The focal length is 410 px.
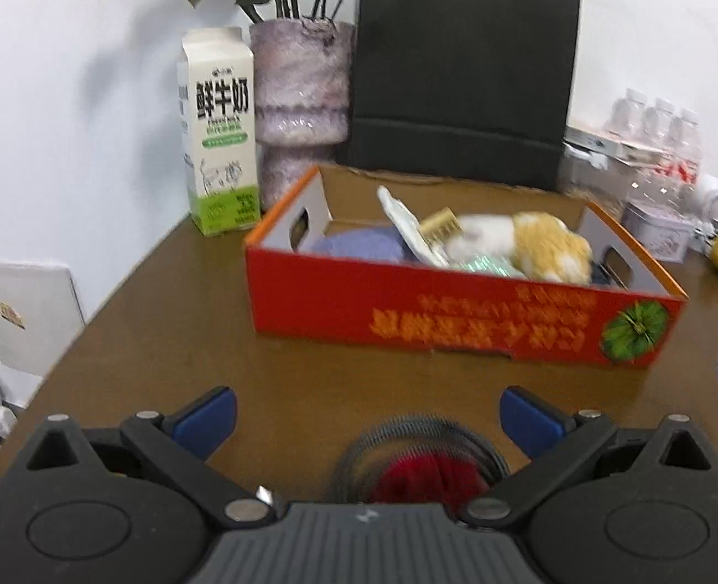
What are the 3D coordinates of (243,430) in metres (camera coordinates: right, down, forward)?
(-0.066, 0.078, 0.219)

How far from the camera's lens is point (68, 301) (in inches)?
27.40

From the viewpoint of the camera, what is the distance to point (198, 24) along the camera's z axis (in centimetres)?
45.7

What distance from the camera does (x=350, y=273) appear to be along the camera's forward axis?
0.838 ft

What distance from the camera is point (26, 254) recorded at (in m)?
0.651

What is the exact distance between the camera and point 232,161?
414 mm

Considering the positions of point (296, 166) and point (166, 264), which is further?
point (296, 166)

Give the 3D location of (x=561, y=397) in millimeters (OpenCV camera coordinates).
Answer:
(136, 71, 248)

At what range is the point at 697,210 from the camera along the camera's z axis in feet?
1.627

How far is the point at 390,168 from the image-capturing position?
0.451 metres

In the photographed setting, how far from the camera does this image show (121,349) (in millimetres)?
268

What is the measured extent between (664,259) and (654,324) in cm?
31.0

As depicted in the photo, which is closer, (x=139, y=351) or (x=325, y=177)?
(x=139, y=351)

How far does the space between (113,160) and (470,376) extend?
2.030 feet

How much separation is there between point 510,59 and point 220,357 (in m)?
0.411

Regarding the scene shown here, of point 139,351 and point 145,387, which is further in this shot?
point 139,351

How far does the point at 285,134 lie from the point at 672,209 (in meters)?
0.553

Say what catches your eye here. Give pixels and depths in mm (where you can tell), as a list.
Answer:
- brown table [166, 340]: 282 mm
- milk carton [216, 132]: 388 mm
- dark coiled cord [434, 428]
- red cardboard box [459, 314]: 262 mm
- white-and-yellow plush toy [525, 245]: 310 mm
- purple cloth [358, 245]: 331 mm
